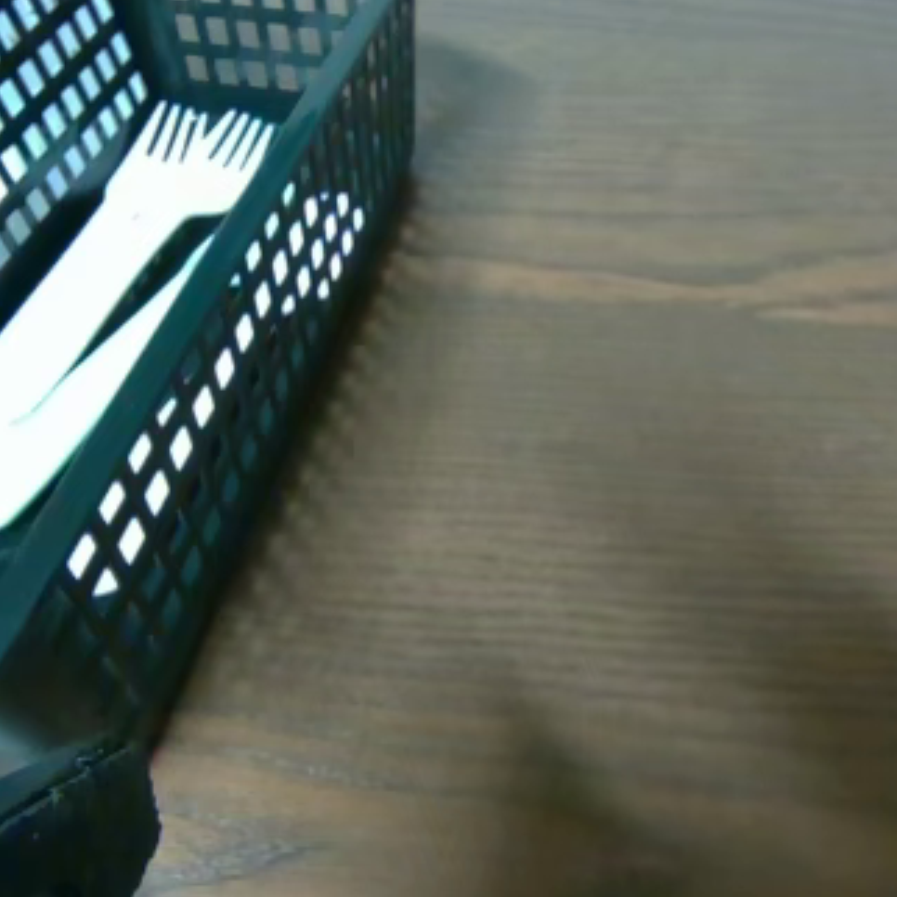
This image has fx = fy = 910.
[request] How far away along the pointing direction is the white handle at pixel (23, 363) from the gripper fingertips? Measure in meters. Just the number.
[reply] 0.190
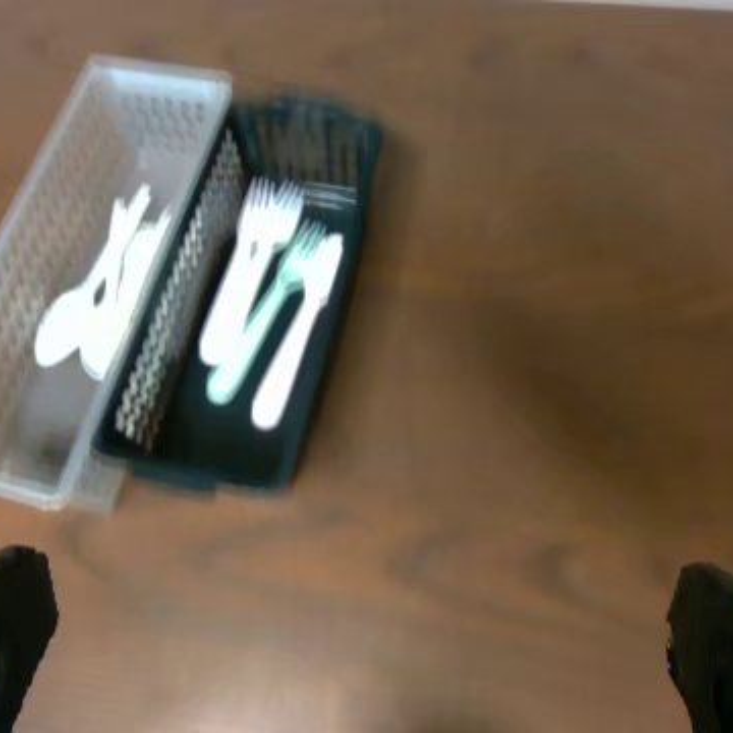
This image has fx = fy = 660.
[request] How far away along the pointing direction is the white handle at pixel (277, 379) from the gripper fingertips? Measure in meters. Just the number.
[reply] 0.374
